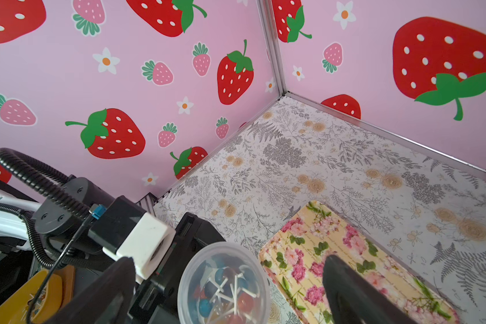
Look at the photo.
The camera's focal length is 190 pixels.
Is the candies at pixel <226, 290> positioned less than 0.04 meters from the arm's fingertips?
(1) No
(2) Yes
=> (1)
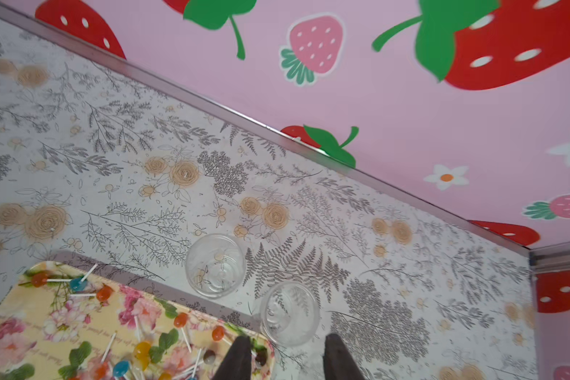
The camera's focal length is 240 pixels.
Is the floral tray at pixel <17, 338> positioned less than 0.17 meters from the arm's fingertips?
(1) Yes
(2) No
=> (2)
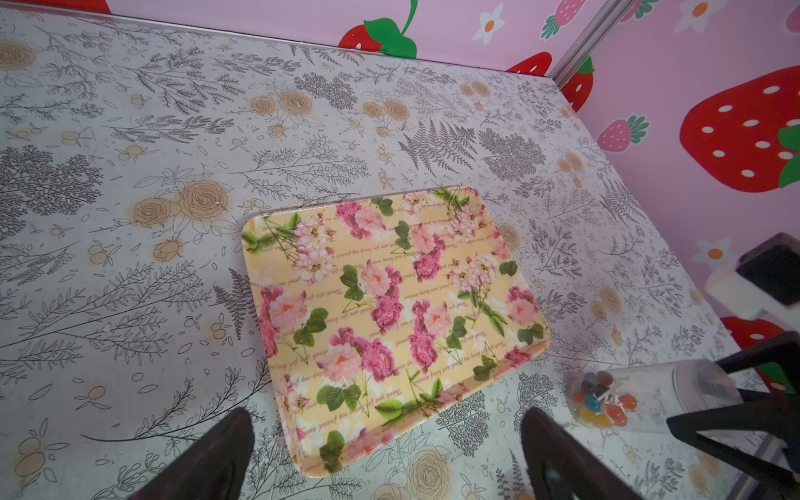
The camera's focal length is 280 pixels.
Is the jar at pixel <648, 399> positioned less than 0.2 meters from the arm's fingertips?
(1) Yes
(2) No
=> (2)
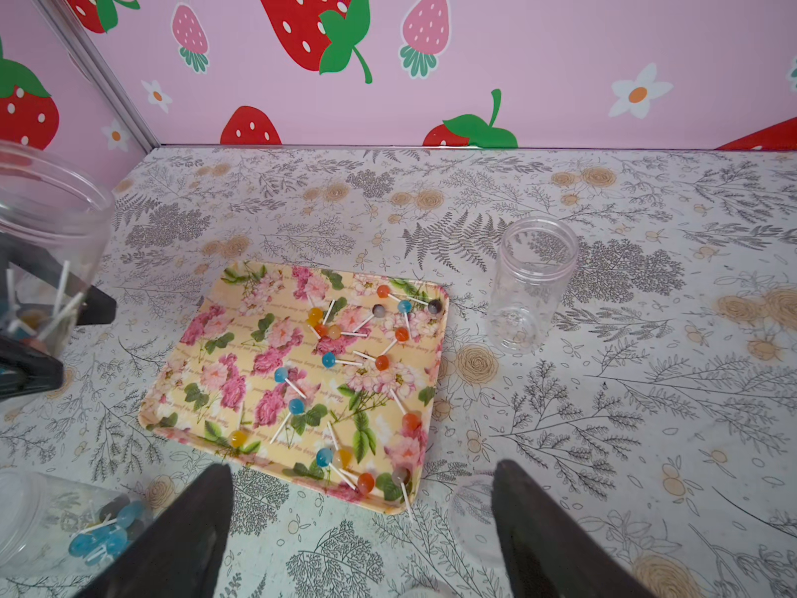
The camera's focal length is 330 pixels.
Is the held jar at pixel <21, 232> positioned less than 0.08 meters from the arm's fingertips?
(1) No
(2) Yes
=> (1)
